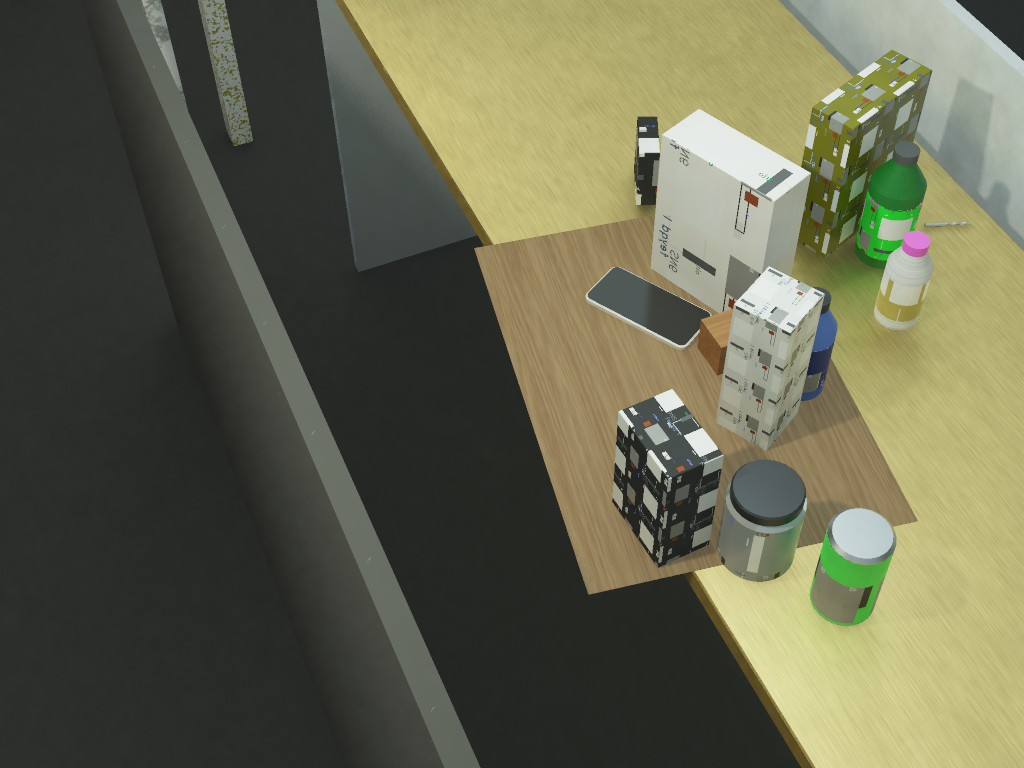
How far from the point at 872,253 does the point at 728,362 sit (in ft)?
1.125

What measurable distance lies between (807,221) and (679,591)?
739 mm

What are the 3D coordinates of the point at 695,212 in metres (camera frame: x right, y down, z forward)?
(0.214, -0.200, 1.596)

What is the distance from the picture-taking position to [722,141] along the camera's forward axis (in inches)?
61.05

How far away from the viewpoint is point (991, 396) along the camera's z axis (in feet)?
5.191

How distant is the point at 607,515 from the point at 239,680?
2.906 ft

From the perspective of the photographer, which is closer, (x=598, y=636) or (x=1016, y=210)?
(x=1016, y=210)

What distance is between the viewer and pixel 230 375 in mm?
1567

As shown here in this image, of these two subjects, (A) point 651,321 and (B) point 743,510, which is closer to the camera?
(B) point 743,510

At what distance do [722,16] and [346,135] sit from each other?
726 millimetres

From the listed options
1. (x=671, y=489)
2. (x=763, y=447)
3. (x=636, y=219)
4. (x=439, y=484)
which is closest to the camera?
(x=671, y=489)

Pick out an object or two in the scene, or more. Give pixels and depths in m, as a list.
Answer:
- box (723,210): 1.557 m

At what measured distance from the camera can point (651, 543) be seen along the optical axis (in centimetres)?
142.7

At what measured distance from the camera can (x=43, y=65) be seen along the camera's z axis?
10.323 feet

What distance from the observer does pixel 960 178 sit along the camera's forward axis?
1.907m

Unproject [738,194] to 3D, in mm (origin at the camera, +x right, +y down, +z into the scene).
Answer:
(252, -211, 1523)

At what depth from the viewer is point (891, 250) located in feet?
5.557

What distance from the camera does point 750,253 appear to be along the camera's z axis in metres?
1.565
